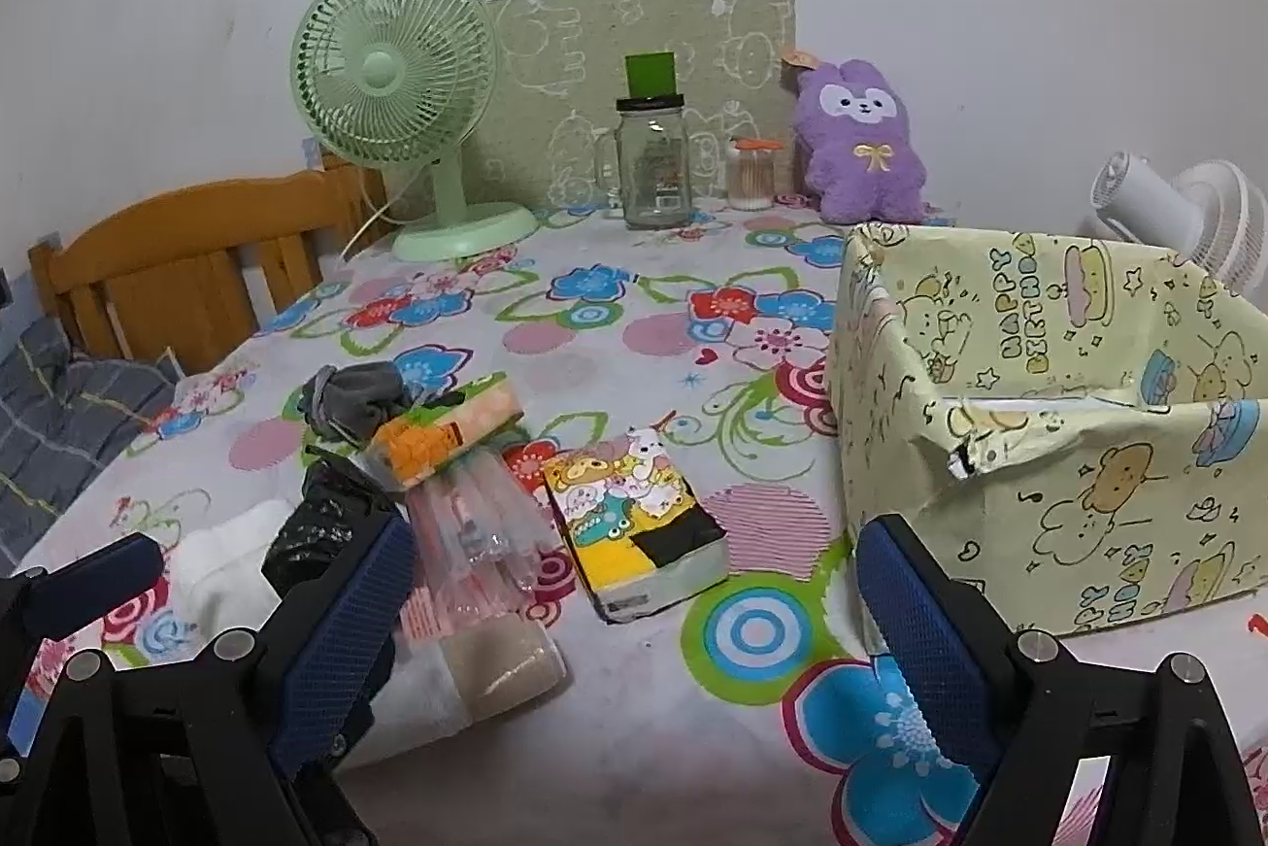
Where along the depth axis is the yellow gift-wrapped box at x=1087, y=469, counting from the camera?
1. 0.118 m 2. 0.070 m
1
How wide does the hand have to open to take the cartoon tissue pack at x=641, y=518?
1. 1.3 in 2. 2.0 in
2
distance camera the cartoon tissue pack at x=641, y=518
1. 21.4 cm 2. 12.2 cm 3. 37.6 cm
1
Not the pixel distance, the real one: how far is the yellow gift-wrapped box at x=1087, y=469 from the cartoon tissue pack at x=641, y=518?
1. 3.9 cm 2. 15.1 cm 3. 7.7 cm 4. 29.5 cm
2
